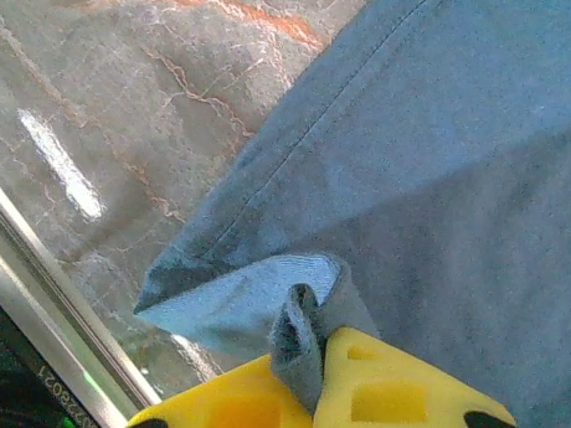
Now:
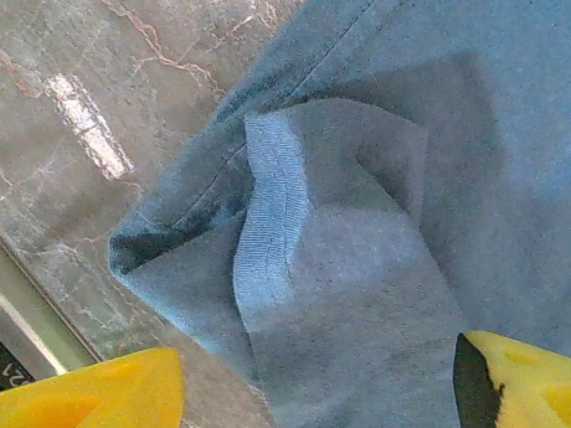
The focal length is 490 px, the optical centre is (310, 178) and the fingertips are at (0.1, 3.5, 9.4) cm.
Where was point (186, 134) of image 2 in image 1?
[207, 157]
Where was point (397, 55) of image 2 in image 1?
[379, 109]
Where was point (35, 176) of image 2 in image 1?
[75, 194]
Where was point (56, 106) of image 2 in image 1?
[98, 133]
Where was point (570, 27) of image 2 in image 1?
[510, 84]
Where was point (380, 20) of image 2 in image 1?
[366, 83]
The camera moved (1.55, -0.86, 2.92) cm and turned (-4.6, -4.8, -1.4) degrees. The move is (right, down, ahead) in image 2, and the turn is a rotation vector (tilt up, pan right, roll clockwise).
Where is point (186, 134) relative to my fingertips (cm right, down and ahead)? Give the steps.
Match in image 1: (207, 157)
Lens distortion: small
Corrected for the turn = (207, 157) rotated by (4.6, 4.8, 1.4) degrees = (250, 116)
Shift in x = 250 - 186 = 64 px
Pixels from centre = 250 - 310 = -60 px
Depth = (focal length · move right - pixels from centre · move ahead) / shift = (490 · 1.55 - (-60) · 2.92) / 64 = (759.5 - (-175.2)) / 64 = 934.7 / 64 = 14.6 cm
Right of the camera = (x - centre x) · depth / focal length = (186 - 310) · 14.6 / 490 = -3.7 cm
Down from the camera = (y - centre y) · depth / focal length = (134 - 178) · 14.6 / 490 = -1.3 cm
Offset = (right, down, depth) - fingertips = (-3.7, -1.3, 14.6) - (0.1, 3.5, 9.4) = (-3.8, -4.8, 5.2) cm
If I closed now, would that point be between the fingertips? no
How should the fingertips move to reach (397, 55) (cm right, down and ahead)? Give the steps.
Match in image 1: (379, 109)
Lens distortion: small
Corrected for the turn = (379, 109) rotated by (4.6, 4.8, 1.4) degrees = (425, 69)
Shift in x = 425 - 397 = 28 px
Pixels from centre = 425 - 310 = 115 px
Depth = (focal length · move right - pixels from centre · move ahead) / shift = (490 · 1.55 - 115 · 2.92) / 28 = (759.5 - 335.8) / 28 = 423.7 / 28 = 15.1 cm
Right of the camera = (x - centre x) · depth / focal length = (397 - 310) · 15.1 / 490 = 2.7 cm
Down from the camera = (y - centre y) · depth / focal length = (55 - 178) · 15.1 / 490 = -3.8 cm
Offset = (right, down, depth) - fingertips = (2.7, -3.8, 15.1) - (0.1, 3.5, 9.4) = (2.6, -7.3, 5.7) cm
If I closed now, would that point be between the fingertips? no
